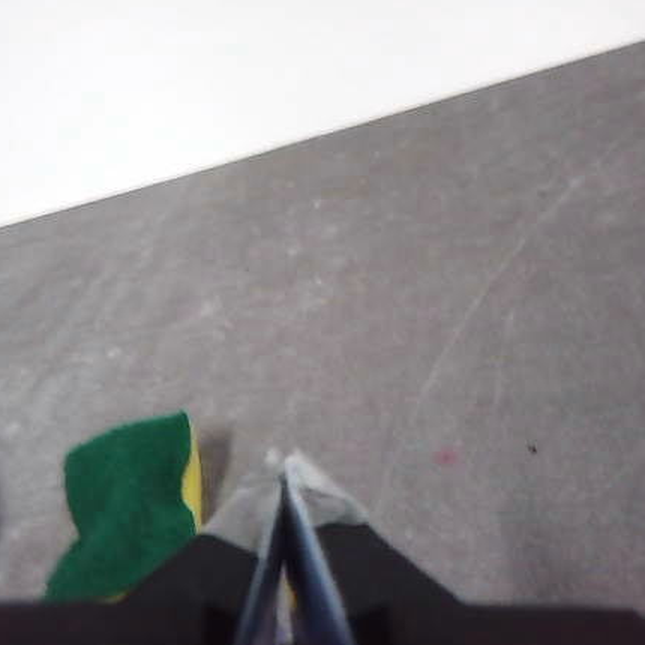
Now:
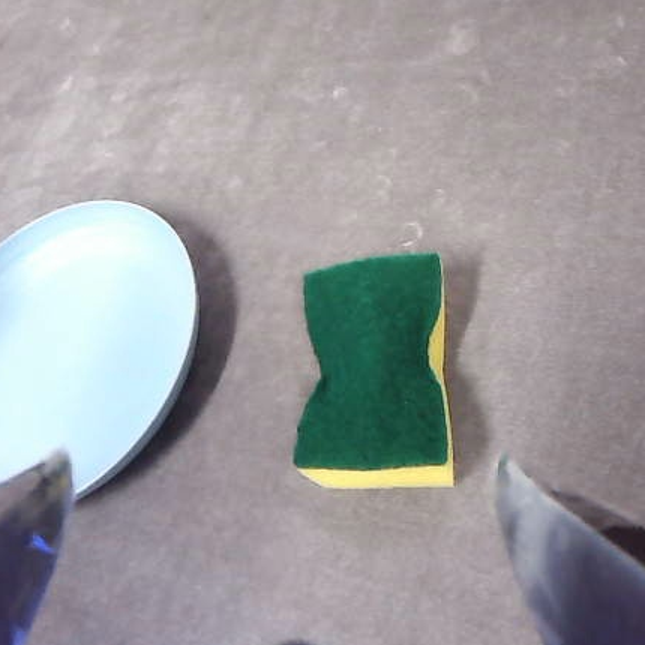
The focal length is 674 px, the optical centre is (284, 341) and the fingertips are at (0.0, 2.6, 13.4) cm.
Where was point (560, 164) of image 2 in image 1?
[286, 363]
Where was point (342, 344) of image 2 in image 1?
[97, 493]
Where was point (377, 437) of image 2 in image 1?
[126, 556]
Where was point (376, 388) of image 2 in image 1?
[128, 519]
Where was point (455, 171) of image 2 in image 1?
[208, 382]
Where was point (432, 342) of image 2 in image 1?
[185, 480]
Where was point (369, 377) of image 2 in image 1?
[122, 512]
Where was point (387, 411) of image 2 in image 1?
[138, 534]
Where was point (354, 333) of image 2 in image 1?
[109, 481]
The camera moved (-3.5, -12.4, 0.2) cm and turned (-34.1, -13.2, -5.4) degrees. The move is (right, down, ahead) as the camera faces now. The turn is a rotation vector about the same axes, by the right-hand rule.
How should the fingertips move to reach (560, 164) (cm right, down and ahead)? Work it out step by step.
Match in image 1: (286, 363)
Lens distortion: small
With the camera's turn undone = (286, 363) rotated by (34.1, 13.2, 5.4) degrees = (484, -83)
Disparity in y = -83 − 164 = -247 px
Pixels from centre = -83 − 341 = -424 px
Depth = (focal length × move down − pixels from centre × move ahead) ÷ disparity = (674 × (-12.4) − (-424) × 0.2) ÷ (-247) = (-8357.6 − (-84.8)) ÷ (-247) = -8272.8 ÷ (-247) = 33.5 cm
Right of the camera = (x − centre x) × depth ÷ focal length = (560 − 284) × 33.5 ÷ 674 = 13.7 cm
Down from the camera = (y − centre y) × depth ÷ focal length = (164 − 341) × 33.5 ÷ 674 = -8.8 cm
Offset = (right, down, depth) − fingertips = (13.7, -8.8, 33.5) − (0.0, 2.6, 13.4) = (13.7, -11.4, 20.1) cm
If I closed now, would that point be between the fingertips? no
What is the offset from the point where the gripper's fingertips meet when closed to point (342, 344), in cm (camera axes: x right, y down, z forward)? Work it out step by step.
Match in image 1: (97, 493)
Lens distortion: small
With the camera's turn undone = (97, 493) rotated by (34.1, 13.2, 5.4) degrees = (262, 66)
Disparity in y = 66 − 344 = -278 px
Pixels from centre = 66 − 341 = -275 px
Depth = (focal length × move down − pixels from centre × move ahead) ÷ disparity = (674 × (-12.4) − (-275) × 0.2) ÷ (-278) = (-8357.6 − (-55)) ÷ (-278) = -8302.6 ÷ (-278) = 29.9 cm
Right of the camera = (x − centre x) × depth ÷ focal length = (342 − 284) × 29.9 ÷ 674 = 2.6 cm
Down from the camera = (y − centre y) × depth ÷ focal length = (344 − 341) × 29.9 ÷ 674 = 0.1 cm
Offset = (right, down, depth) − fingertips = (2.6, 0.1, 29.9) − (0.0, 2.6, 13.4) = (2.6, -2.5, 16.5) cm
If I closed now, would that point be between the fingertips? no
